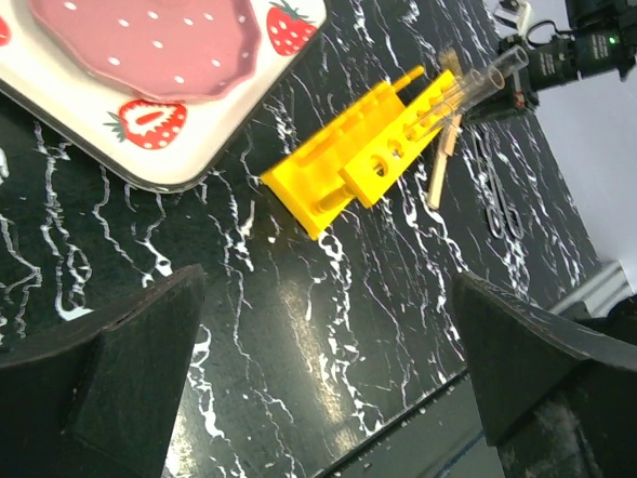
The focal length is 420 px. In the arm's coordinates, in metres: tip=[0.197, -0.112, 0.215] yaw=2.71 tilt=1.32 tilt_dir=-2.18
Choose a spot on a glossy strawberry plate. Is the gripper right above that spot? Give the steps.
Glossy strawberry plate: at (151, 75)
Spot straight below the gripper: (169, 338)
Gap right in the image ≈ -0.052 m
Gap up in the image ≈ 0.207 m
Image right, in the arm's axes = (cos(yaw), sin(yaw)) = (cos(2.71), sin(2.71)) = (-0.908, 0.418)
Image up, in the arm's axes = (-sin(yaw), cos(yaw)) = (-0.418, -0.908)
Move = gap right × image right + gap up × image up = -0.052 × (-0.908, 0.418) + 0.207 × (-0.418, -0.908) = (-0.039, -0.210) m
New position = tip + move = (0.197, -0.112) + (-0.039, -0.210) = (0.158, -0.322) m
Distance to move = √((-0.039)² + (-0.210)²) = 0.214 m
Lined up (within 0.02 m)? 0.214 ≥ 0.02, so no
